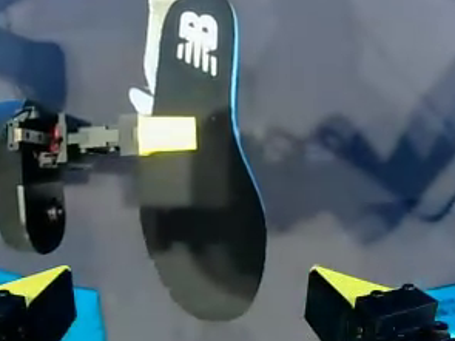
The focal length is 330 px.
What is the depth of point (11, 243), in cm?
20.1
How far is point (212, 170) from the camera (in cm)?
21.9
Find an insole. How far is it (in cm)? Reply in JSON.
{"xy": [202, 159], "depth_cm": 22.0}
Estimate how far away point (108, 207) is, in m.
0.492
